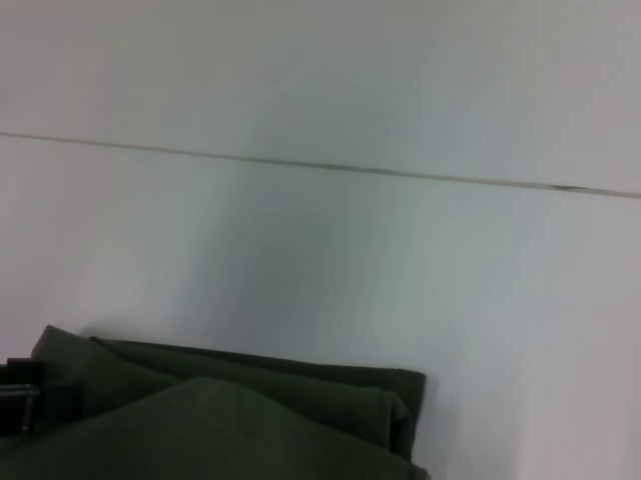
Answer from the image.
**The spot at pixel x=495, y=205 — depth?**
35.5 centimeters

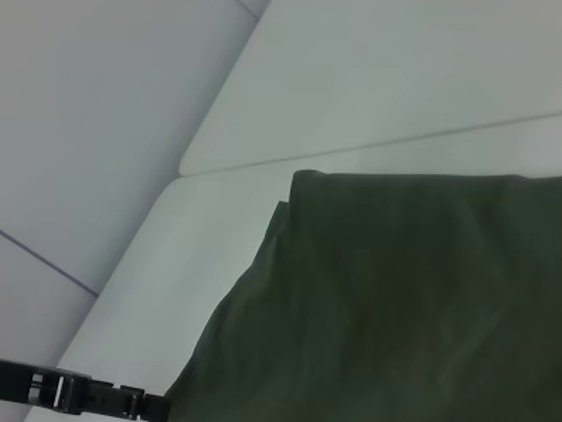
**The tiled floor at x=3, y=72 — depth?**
91.4 centimeters

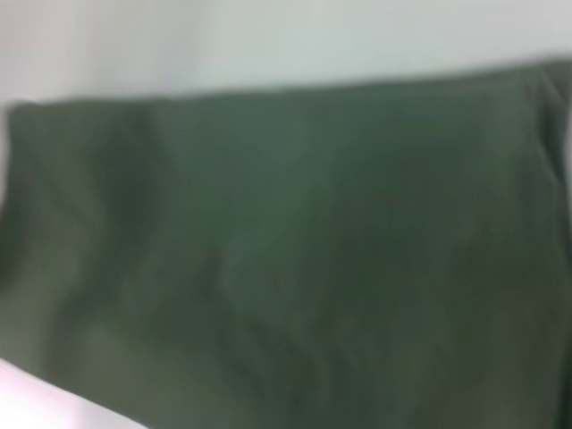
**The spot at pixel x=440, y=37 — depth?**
30.7 centimeters

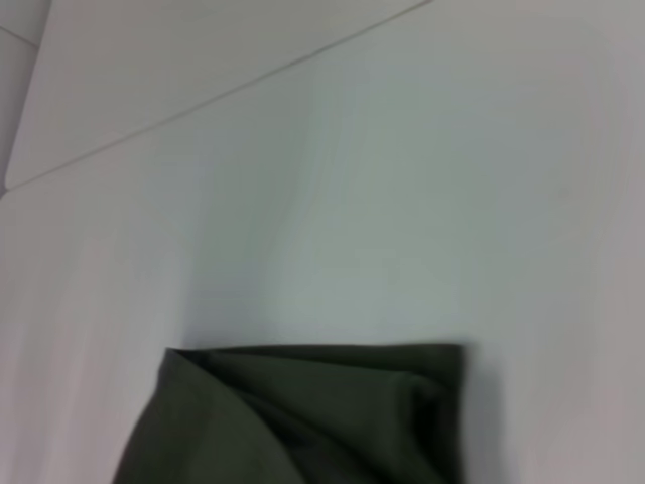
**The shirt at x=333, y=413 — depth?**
32.5 centimeters

